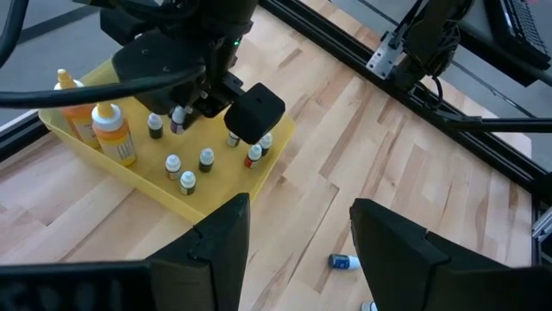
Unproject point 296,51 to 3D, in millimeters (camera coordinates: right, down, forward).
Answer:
(37, -221, 580)

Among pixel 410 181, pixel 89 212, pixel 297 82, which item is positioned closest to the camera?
pixel 89 212

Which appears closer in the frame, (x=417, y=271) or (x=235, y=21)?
(x=417, y=271)

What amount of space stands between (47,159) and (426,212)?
56.2 centimetres

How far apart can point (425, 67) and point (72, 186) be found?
0.608 metres

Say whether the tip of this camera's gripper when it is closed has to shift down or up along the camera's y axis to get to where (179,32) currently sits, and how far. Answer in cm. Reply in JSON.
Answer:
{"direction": "up", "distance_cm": 11.6}

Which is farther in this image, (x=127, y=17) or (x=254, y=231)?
(x=254, y=231)

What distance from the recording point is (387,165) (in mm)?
503

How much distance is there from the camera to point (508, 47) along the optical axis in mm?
731

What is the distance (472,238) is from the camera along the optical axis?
18.89 inches

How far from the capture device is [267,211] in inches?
15.48

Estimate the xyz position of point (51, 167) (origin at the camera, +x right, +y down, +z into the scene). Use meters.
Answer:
(-0.277, 0.011, 0.336)

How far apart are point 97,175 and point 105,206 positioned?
43 mm

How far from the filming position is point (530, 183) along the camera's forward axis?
1.907ft

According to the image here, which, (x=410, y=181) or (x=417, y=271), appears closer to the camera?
(x=417, y=271)

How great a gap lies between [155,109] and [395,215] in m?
0.190

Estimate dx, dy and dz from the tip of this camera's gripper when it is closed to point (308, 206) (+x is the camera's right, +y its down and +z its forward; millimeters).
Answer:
(34, 52, 306)

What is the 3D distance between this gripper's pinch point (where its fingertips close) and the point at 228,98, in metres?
0.191

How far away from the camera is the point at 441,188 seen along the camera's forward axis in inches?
20.29

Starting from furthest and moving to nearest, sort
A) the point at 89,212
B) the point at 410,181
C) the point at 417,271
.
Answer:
the point at 410,181 → the point at 89,212 → the point at 417,271

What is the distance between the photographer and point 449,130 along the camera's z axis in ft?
1.929

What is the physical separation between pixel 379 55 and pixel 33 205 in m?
0.651

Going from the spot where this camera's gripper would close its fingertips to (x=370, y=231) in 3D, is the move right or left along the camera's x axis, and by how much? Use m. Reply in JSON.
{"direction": "right", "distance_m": 0.019}

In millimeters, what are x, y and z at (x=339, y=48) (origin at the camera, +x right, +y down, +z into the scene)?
(132, -236, 602)

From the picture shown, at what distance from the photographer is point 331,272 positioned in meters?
0.378

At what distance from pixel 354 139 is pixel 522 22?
68.3 centimetres

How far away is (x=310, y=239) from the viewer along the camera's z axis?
15.40 inches
